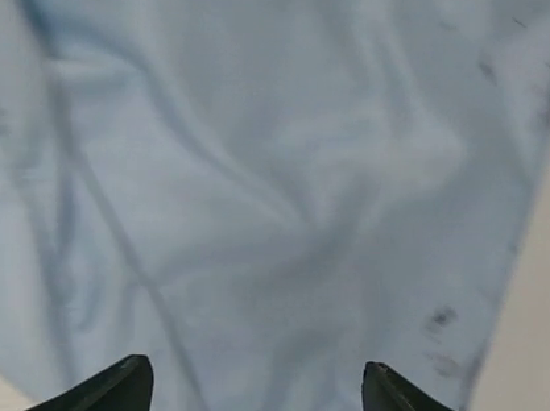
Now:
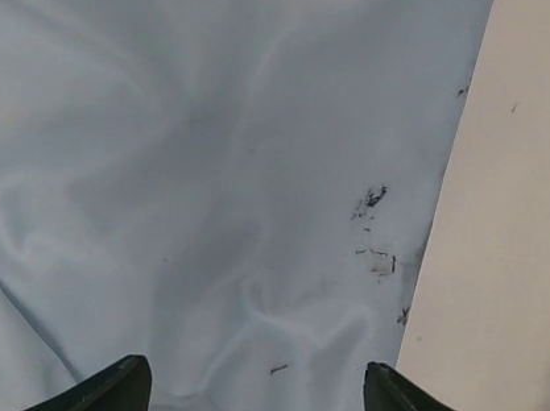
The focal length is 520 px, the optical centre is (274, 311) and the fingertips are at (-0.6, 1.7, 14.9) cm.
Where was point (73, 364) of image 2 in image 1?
out of view
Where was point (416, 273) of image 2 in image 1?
[474, 379]
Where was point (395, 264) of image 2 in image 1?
[456, 368]
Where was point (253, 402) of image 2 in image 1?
out of view
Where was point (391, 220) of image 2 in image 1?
[454, 334]
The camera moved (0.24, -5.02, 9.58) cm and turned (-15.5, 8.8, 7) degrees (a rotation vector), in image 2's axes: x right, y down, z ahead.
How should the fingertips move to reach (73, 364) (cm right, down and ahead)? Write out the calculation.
Match in image 1: out of view, so can't triangulate
Depth by eye ≈ 27.2 cm
Right of the camera = (x - centre x) · depth / focal length = (73 - 274) · 27.2 / 520 = -10.5 cm
Down from the camera = (y - centre y) · depth / focal length = (364 - 311) · 27.2 / 520 = 2.8 cm
From the fingertips = (right, down, depth) - fingertips = (-10.5, 2.8, 27.2) - (-0.6, 1.7, 14.9) = (-9.9, 1.1, 12.3) cm
Between the fingers? no
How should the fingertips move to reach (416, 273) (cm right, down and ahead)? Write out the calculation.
Match in image 1: (474, 379)
Lens distortion: small
Corrected for the turn = (474, 379) rotated by (15.5, -8.8, -7) degrees = (386, 218)
Shift in y = 218 - 273 = -55 px
Pixels from centre = 218 - 311 = -93 px
Depth = (focal length · move down - pixels from centre · move ahead) / shift = (520 · (-5.02) - (-93) · 9.58) / (-55) = (-2610.4 - (-890.94)) / (-55) = -1719.46 / (-55) = 31.3 cm
Right of the camera = (x - centre x) · depth / focal length = (416 - 274) · 31.3 / 520 = 8.5 cm
Down from the camera = (y - centre y) · depth / focal length = (273 - 311) · 31.3 / 520 = -2.3 cm
From the fingertips = (right, down, depth) - fingertips = (8.5, -2.3, 31.3) - (-0.6, 1.7, 14.9) = (9.1, -4.0, 16.4) cm
Between the fingers? no
